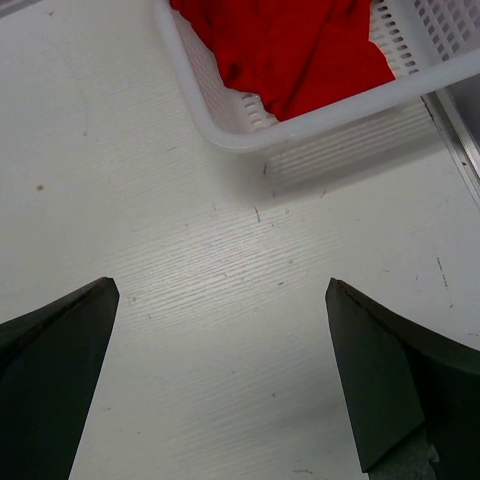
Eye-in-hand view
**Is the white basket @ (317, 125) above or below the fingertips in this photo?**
Above.

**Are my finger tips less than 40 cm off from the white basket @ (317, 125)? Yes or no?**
Yes.

